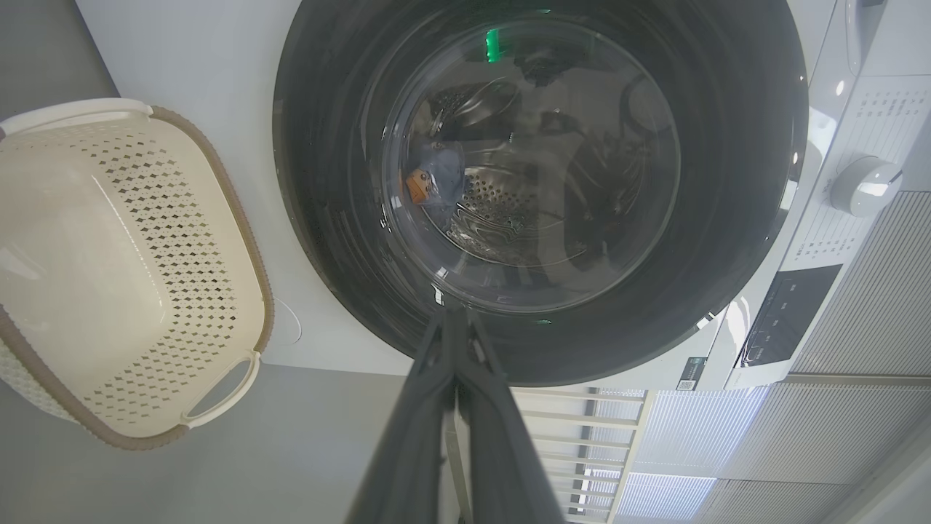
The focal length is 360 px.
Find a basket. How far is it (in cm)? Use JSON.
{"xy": [137, 293], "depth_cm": 42.3}
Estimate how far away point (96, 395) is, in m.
0.348
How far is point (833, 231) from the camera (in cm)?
31.8
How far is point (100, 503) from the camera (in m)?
0.358
